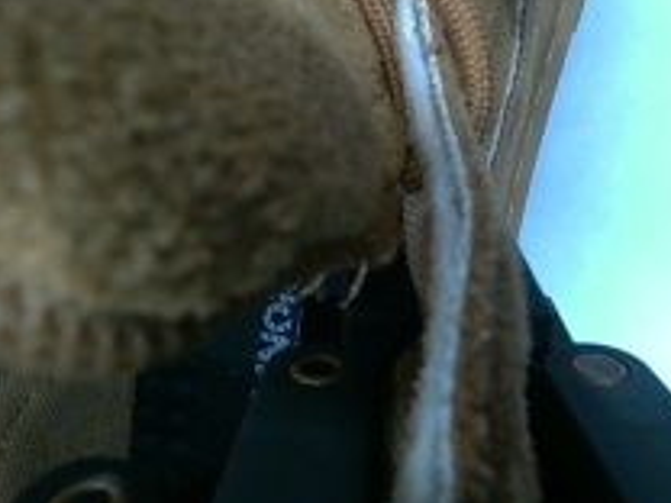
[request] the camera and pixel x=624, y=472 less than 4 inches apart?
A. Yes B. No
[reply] A
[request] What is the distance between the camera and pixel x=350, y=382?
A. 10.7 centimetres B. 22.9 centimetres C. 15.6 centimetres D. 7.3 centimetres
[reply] D
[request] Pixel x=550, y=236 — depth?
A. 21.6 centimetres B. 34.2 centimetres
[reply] A
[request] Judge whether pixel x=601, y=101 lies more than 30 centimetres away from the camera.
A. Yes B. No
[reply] B
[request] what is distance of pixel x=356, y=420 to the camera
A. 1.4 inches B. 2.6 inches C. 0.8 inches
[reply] B
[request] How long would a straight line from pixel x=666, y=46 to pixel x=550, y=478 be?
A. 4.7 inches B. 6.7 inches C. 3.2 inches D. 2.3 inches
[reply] B
